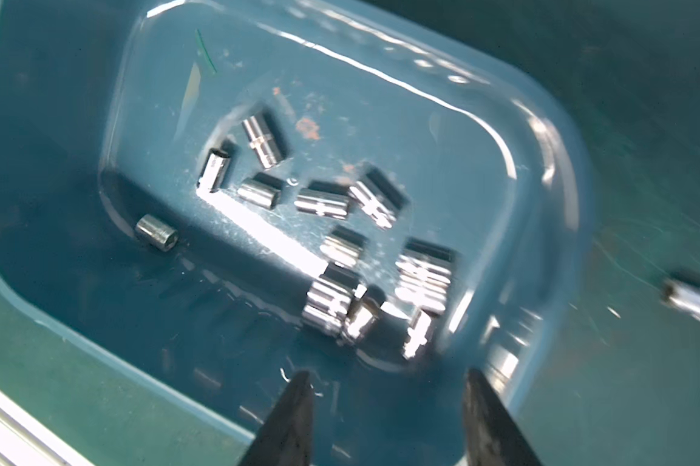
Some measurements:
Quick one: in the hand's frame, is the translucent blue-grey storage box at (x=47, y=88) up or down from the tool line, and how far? 0.04 m up
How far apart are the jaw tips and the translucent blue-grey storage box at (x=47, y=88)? 0.20 m
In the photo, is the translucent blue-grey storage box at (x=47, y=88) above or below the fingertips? above
